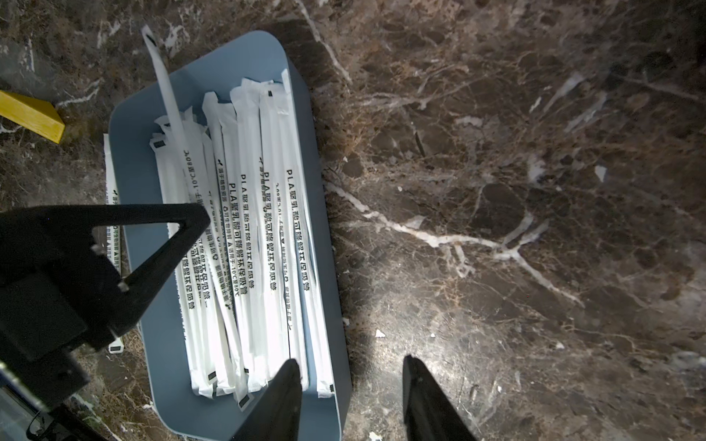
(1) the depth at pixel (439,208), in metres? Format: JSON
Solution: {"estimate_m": 0.167}
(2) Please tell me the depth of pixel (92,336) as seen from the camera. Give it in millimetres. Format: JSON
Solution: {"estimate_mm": 108}
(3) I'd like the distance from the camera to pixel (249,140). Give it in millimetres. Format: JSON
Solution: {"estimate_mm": 206}
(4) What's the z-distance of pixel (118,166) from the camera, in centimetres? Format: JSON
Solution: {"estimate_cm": 21.7}
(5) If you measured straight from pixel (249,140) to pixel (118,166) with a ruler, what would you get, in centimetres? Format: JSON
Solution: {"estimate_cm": 12.2}
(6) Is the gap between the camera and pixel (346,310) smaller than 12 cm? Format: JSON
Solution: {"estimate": false}
